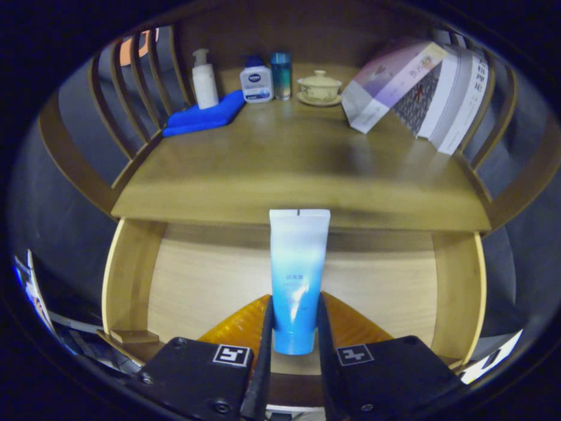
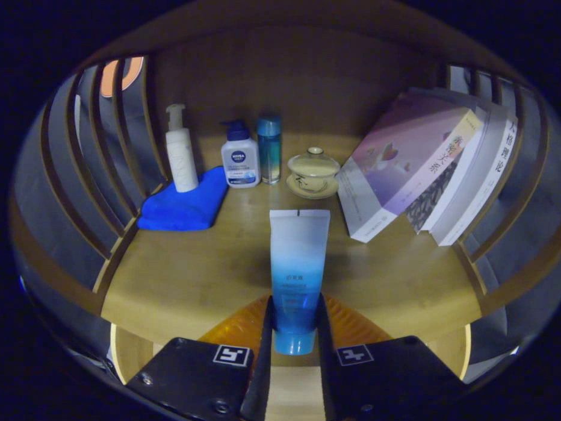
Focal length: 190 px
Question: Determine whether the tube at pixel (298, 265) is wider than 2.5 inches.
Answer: no

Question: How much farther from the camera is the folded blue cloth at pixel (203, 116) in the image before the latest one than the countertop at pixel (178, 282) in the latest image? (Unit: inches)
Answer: 3.0

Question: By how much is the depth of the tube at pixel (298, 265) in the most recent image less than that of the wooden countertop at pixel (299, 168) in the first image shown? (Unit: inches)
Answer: 3.8

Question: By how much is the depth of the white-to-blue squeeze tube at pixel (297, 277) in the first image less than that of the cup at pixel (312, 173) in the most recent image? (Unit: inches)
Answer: 6.1

